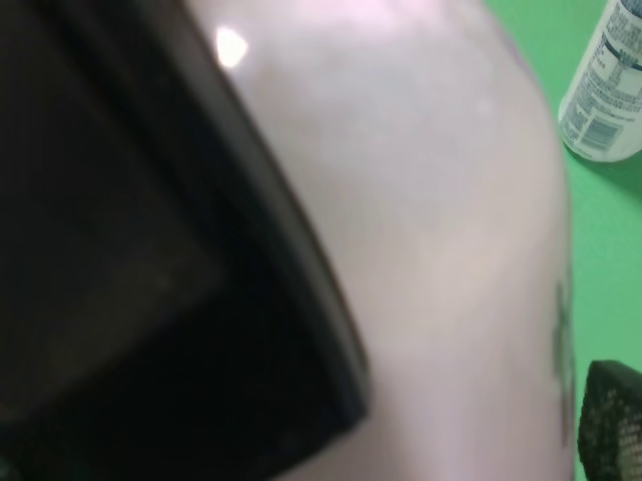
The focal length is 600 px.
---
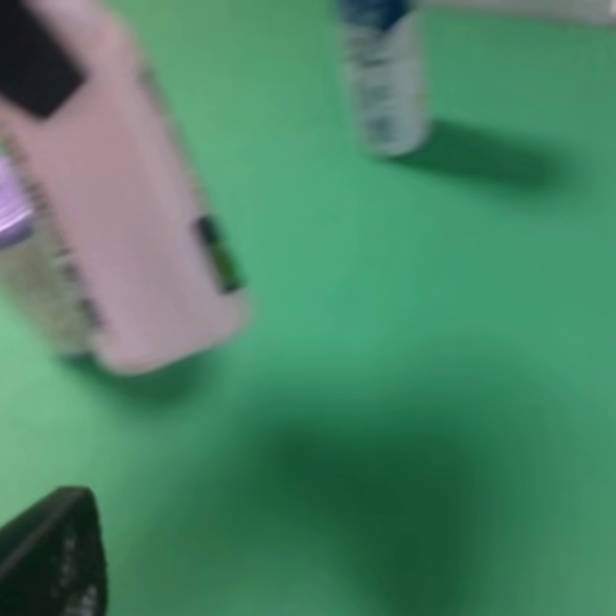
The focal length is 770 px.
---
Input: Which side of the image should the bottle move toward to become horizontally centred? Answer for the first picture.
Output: left
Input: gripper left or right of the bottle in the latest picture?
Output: right
